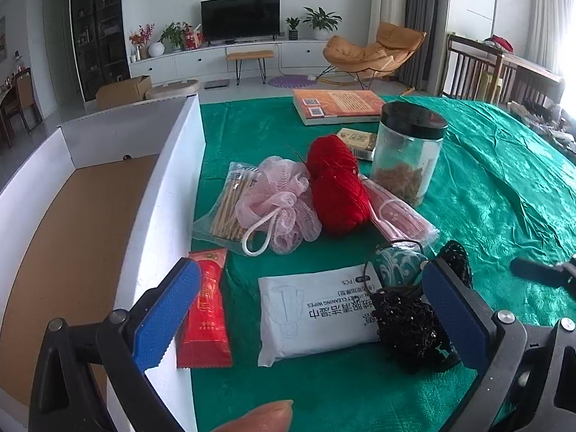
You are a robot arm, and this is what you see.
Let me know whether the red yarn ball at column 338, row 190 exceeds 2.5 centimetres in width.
Yes.
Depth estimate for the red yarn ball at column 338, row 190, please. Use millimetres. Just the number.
265
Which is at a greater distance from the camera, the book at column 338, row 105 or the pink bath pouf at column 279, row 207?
book
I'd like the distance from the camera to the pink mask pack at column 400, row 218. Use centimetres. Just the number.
27.2
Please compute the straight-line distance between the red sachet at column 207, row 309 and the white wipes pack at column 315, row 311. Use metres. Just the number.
0.089
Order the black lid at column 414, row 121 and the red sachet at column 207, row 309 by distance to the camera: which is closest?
red sachet
